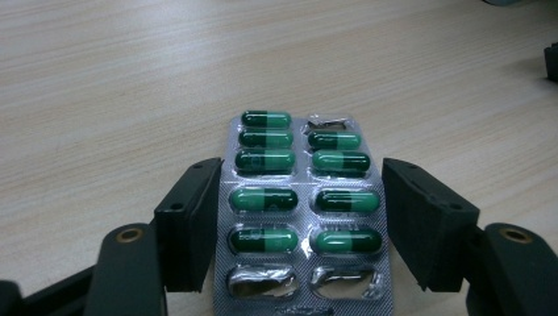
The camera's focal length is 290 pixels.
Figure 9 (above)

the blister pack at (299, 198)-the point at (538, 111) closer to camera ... The blister pack at (299, 198).
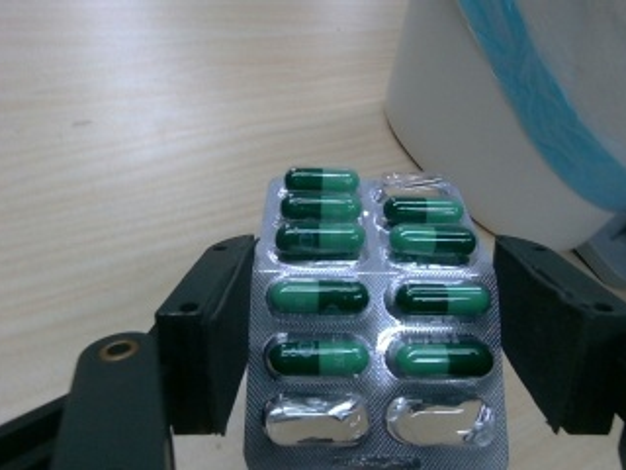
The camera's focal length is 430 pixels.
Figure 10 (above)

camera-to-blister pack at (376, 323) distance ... 9 cm.
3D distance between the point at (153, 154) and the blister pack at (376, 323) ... 21 cm.
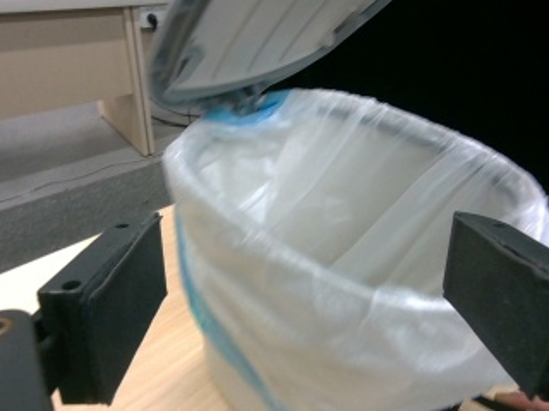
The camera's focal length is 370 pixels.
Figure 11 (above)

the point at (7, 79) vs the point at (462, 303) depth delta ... 124 cm.
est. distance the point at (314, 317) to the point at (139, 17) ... 169 cm.
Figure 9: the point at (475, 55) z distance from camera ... 16 cm.
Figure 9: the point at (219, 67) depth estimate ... 15 cm.
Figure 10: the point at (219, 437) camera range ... 17 cm.
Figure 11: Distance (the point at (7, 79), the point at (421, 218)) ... 156 cm.
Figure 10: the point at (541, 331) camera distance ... 8 cm.
